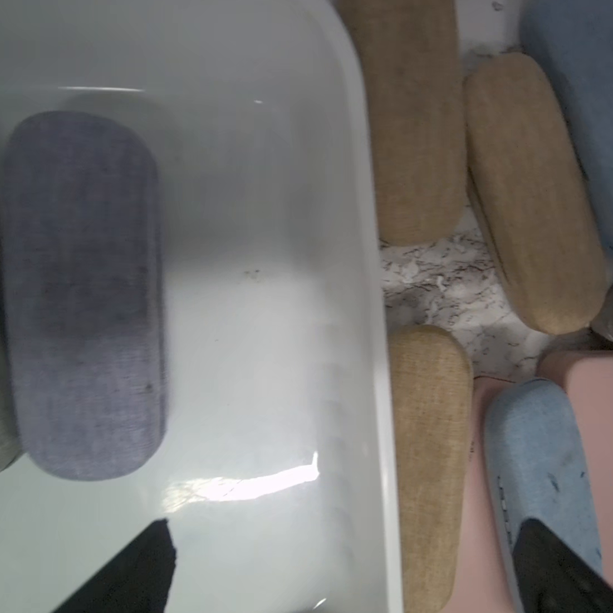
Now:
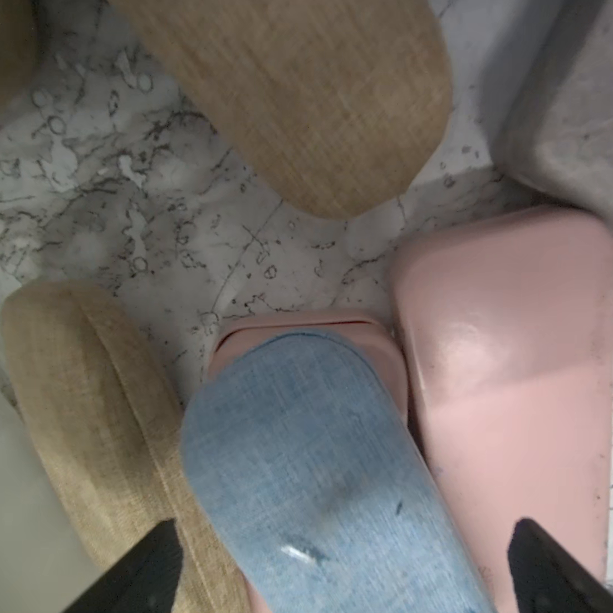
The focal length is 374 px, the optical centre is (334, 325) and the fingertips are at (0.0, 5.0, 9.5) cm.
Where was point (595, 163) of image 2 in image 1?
out of view
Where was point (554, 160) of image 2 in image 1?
out of view
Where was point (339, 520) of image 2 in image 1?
[565, 472]
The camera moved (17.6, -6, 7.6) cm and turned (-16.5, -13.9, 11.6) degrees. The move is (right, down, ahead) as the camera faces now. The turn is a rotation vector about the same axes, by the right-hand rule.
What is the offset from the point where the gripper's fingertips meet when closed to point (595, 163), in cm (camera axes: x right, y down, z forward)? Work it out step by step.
Match in image 1: out of view, so can't triangulate
Estimated depth ≈ 9.5 cm
Right of the camera ≈ 6.6 cm
Down from the camera ≈ -3.9 cm
Offset = (right, down, depth) - fingertips = (6.6, -3.9, 9.5) - (0.0, 5.0, 9.5) = (6.6, -8.9, 0.0) cm
If I closed now, would that point be between the fingertips? no
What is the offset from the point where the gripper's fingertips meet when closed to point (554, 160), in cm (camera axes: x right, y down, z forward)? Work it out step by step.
Match in image 1: out of view, so can't triangulate
Estimated depth ≈ 9.4 cm
Right of the camera ≈ 5.6 cm
Down from the camera ≈ -3.9 cm
Offset = (right, down, depth) - fingertips = (5.6, -3.9, 9.4) - (0.0, 5.0, 9.5) = (5.6, -8.9, -0.1) cm
If I closed now, would that point be between the fingertips? no
